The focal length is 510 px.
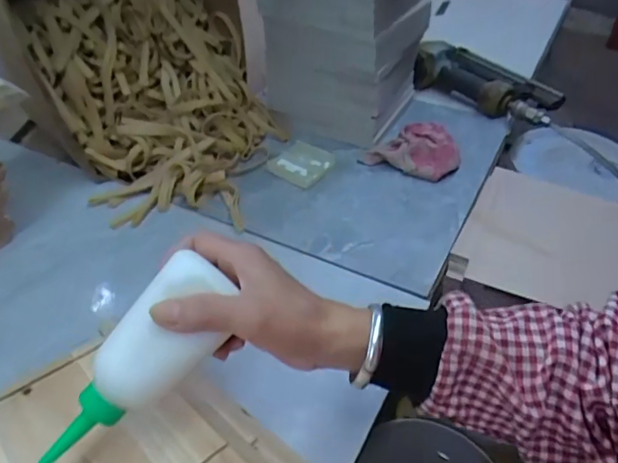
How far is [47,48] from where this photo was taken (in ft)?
2.205

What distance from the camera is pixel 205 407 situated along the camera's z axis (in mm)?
414

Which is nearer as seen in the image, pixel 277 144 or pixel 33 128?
pixel 277 144

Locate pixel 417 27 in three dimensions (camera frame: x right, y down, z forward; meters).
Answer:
(0.156, -0.294, 0.732)

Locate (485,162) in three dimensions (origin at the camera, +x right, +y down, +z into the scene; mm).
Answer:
(246, -96, 710)

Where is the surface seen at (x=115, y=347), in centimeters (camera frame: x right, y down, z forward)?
(-12.0, 7.2, 31.5)

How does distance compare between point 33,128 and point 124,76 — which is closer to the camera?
point 124,76

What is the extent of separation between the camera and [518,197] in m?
0.655

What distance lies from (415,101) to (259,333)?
24.17 inches

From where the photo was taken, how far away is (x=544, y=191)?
0.662m

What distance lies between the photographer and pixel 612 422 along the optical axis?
1.038 feet

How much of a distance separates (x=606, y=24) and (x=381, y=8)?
219.4cm

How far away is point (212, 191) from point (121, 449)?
352mm

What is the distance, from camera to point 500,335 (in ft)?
1.132

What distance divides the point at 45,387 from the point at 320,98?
508mm

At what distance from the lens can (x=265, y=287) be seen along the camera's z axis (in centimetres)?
33.5

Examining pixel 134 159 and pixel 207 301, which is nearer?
pixel 207 301

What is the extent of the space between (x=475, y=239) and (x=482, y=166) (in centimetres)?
14.5

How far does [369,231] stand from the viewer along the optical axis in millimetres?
594

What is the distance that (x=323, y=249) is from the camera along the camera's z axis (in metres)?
0.581

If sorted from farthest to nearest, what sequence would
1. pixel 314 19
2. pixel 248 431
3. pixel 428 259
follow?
pixel 314 19, pixel 428 259, pixel 248 431

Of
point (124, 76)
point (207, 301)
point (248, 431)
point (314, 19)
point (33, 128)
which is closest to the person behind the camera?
point (207, 301)

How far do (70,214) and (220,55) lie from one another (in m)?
0.319
